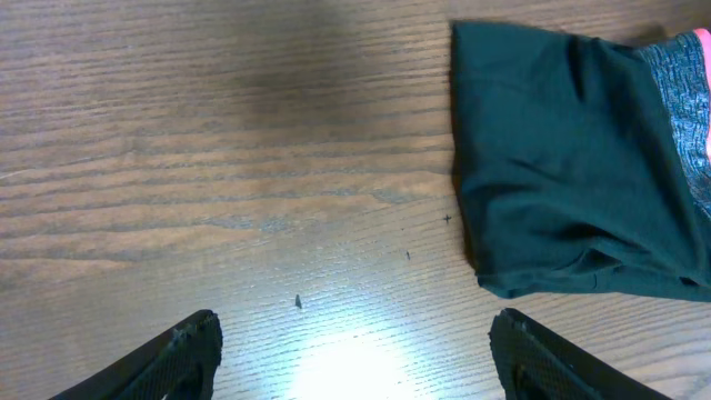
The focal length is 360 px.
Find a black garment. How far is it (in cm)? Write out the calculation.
Pixel: (589, 223)
Endpoints: (581, 37), (581, 292)
Size in the image = 292 − 37 = 255 px
Real size ≈ 19.3 cm
Distance = focal length × real size ÷ size in the image = 360 × 19.3 ÷ 255 = 27.2 cm
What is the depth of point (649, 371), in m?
0.273
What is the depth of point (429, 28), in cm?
26.4
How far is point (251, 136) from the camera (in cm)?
24.3
